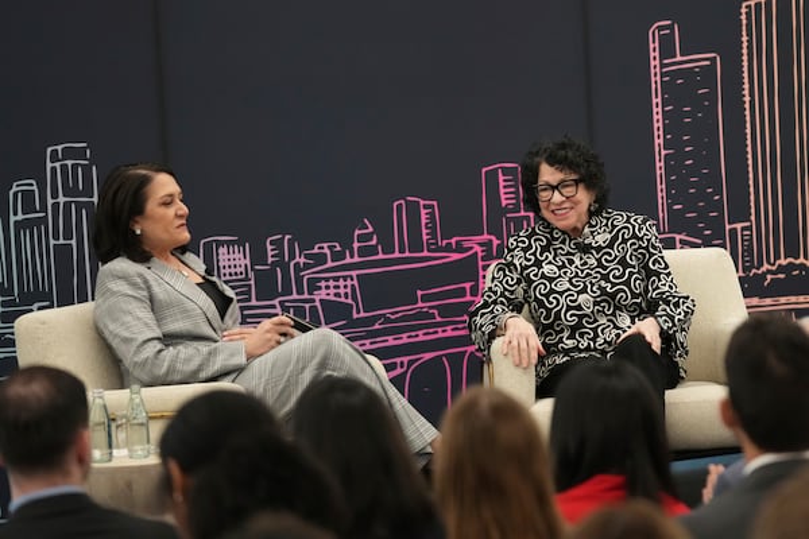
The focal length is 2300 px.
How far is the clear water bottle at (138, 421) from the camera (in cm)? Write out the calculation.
Edge pixels: (134, 384), (140, 458)
True size: about 23.0 cm
Size in the image = sqrt((140 - 134)^2 + (458 - 384)^2) = 74 px
Distance = focal length * true size / size in the image = 2300 * 23.0 / 74 = 714.9 cm
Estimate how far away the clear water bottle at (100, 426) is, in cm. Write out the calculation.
Edge pixels: (97, 389), (102, 463)
True size: about 22.6 cm
Size in the image = sqrt((102 - 97)^2 + (463 - 389)^2) = 74 px
Distance = focal length * true size / size in the image = 2300 * 22.6 / 74 = 702.4 cm
